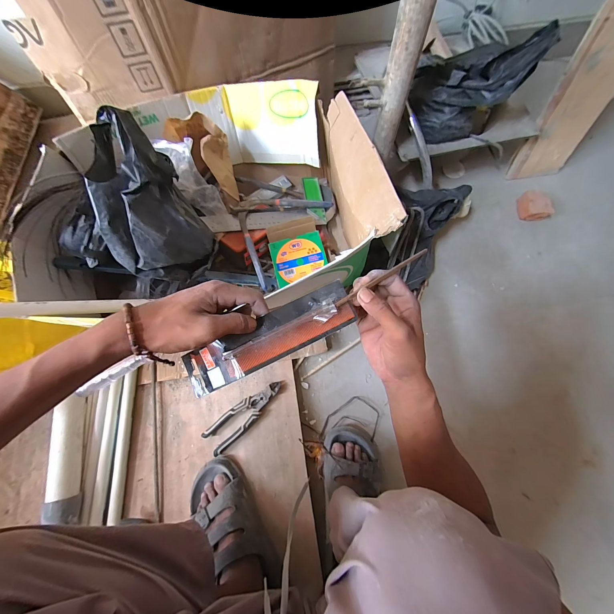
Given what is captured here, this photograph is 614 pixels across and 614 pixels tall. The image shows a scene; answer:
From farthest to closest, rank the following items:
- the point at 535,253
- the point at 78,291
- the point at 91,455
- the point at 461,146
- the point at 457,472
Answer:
the point at 535,253 → the point at 461,146 → the point at 91,455 → the point at 78,291 → the point at 457,472

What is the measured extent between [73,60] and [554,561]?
1.262 m

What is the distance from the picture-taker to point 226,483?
20.23 inches

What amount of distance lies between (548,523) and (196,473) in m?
0.721

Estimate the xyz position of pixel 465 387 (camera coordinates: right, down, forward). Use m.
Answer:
(0.357, 0.182, 0.595)

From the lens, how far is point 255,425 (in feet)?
1.858

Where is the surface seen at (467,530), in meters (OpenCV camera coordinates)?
(0.092, 0.128, 0.151)

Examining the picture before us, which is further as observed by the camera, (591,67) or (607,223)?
(607,223)

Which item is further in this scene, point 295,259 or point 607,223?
point 607,223

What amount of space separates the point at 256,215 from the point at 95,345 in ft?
1.435

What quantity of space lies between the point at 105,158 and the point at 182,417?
49.4 centimetres

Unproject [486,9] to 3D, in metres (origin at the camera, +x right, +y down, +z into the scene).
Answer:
(0.446, -0.742, 0.658)

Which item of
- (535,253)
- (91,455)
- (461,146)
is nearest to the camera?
(91,455)

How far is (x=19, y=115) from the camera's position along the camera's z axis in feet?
2.219

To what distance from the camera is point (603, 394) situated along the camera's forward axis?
1.906ft

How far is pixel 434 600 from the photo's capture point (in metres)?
0.125

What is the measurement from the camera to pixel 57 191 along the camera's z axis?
436mm

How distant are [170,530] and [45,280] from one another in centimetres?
41.6

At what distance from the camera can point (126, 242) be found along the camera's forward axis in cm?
40.1

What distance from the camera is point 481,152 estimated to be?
708mm

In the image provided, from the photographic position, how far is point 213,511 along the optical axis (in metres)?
0.489

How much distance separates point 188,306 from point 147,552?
1.023ft

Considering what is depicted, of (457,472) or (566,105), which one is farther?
(566,105)
